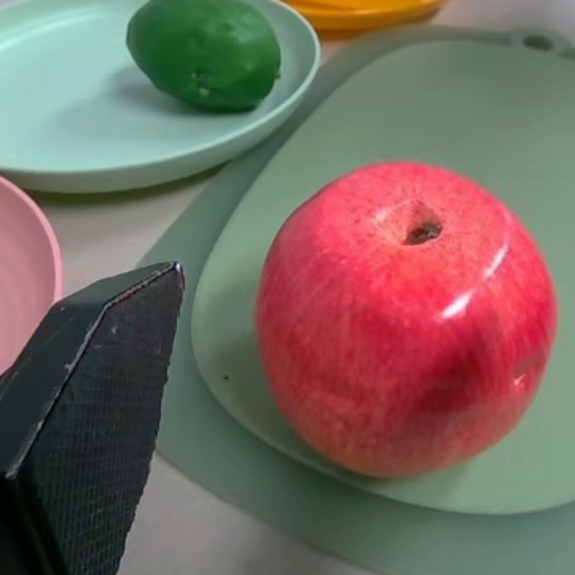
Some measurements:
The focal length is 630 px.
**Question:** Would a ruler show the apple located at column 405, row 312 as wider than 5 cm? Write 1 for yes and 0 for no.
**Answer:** 1

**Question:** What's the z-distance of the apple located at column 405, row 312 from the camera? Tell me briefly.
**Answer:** Depth: 13.3 cm.

